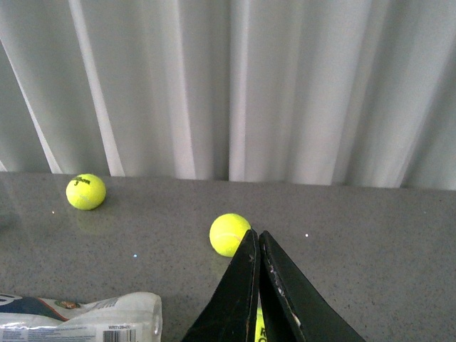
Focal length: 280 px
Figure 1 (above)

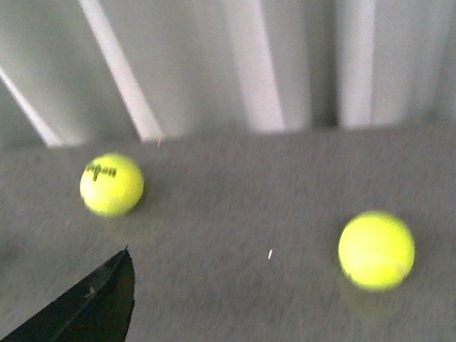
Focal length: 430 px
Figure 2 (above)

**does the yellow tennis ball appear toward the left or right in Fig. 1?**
Left.

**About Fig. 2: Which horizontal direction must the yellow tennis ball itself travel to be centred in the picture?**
Left.

